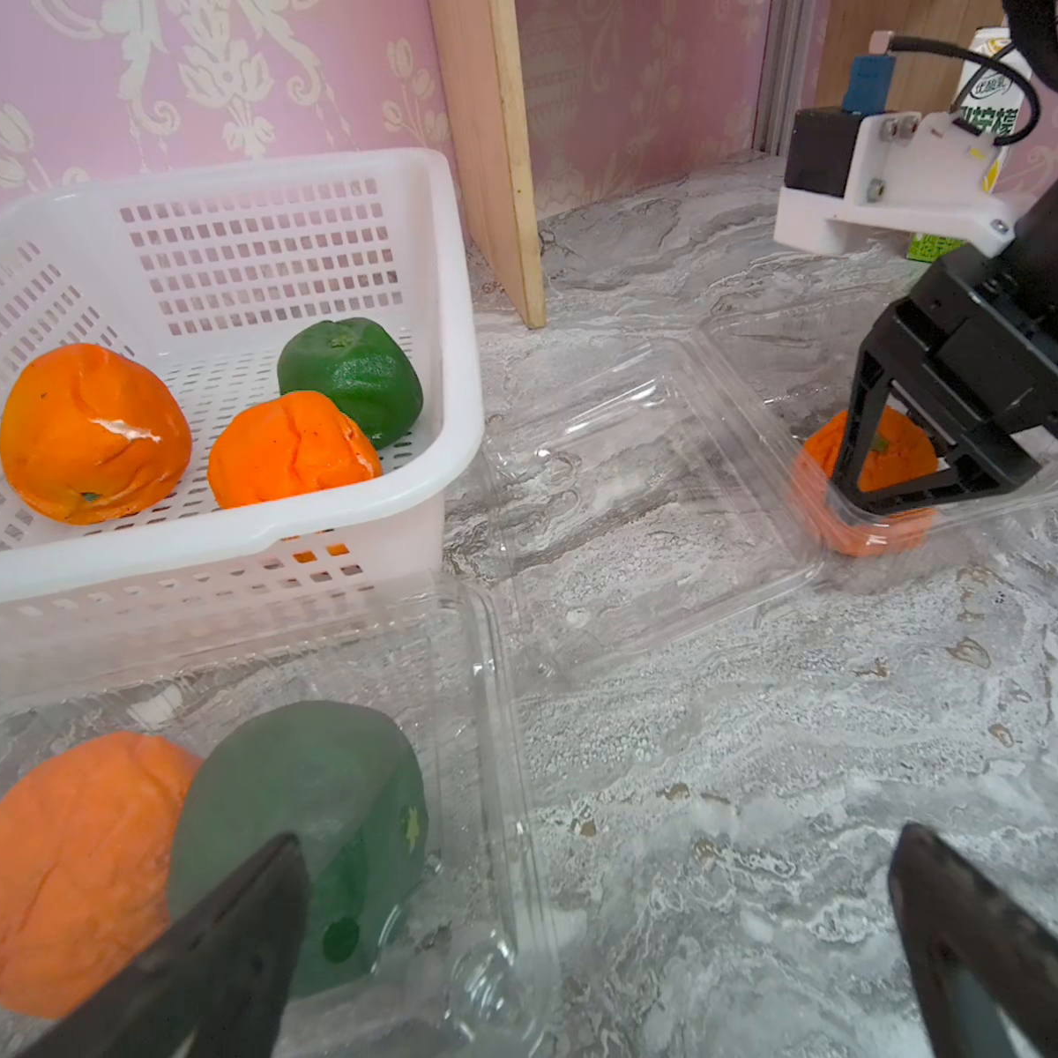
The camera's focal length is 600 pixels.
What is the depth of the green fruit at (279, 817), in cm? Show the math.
Actual size ≈ 6.7 cm
Edge pixels: (202, 766), (408, 903)
Apparent size = √((408 − 202)² + (903 − 766)²) = 247 px
Distance from the camera = focal length × actual size / apparent size = 600 × 6.7 / 247 = 16.3 cm
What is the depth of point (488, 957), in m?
0.184
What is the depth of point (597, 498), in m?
0.322
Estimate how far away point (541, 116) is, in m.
0.576
